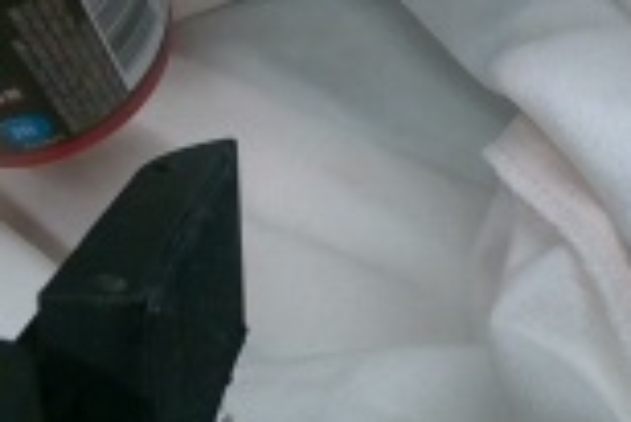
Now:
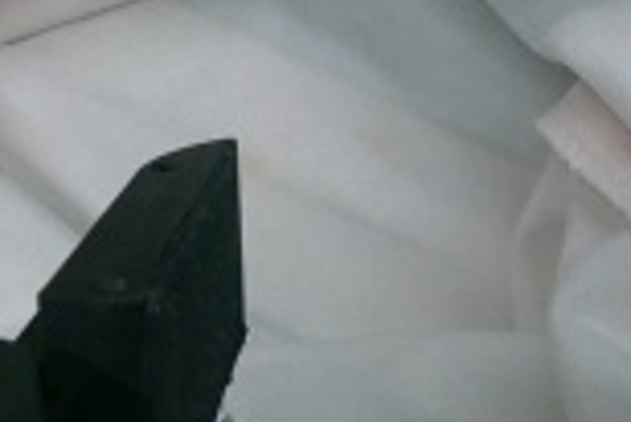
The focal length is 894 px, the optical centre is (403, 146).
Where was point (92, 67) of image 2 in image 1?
hidden
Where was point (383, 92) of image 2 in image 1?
[349, 127]
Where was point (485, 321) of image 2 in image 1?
[447, 339]
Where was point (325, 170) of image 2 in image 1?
[296, 202]
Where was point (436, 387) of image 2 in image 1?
[390, 395]
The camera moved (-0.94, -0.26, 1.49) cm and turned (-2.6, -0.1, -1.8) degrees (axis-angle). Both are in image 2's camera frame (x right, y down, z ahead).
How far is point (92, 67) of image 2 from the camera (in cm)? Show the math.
Match in image 1: hidden, so can't triangulate
Depth by eye: about 23.9 cm
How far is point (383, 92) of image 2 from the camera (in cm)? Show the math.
Match in image 1: (349, 127)
Lens distortion: small
Without the rotation = (349, 127) rotated by (2.6, 0.1, 1.8) degrees = (352, 85)
Parallax in x = 352 - 383 = -31 px
Pixels from centre = 352 - 403 = -51 px
Depth = (focal length * move right - pixels from centre * move ahead) / parallax = (894 * (-0.94) - (-51) * 1.49) / (-31) = (-840.36 - (-75.99)) / (-31) = -764.37 / (-31) = 24.7 cm
